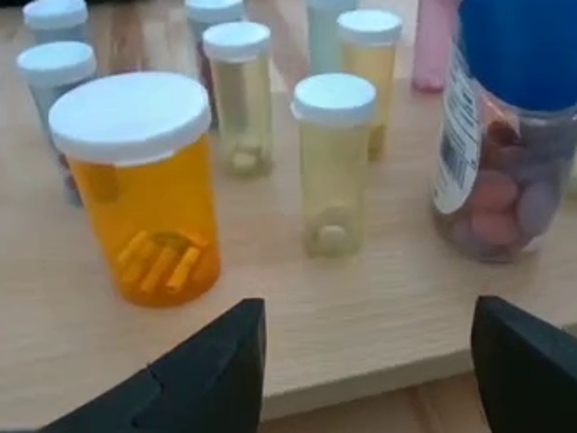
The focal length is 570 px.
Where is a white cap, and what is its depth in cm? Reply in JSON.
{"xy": [132, 116], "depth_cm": 16.1}
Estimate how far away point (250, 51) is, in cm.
22.2
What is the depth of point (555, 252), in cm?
21.6
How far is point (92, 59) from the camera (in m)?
0.213
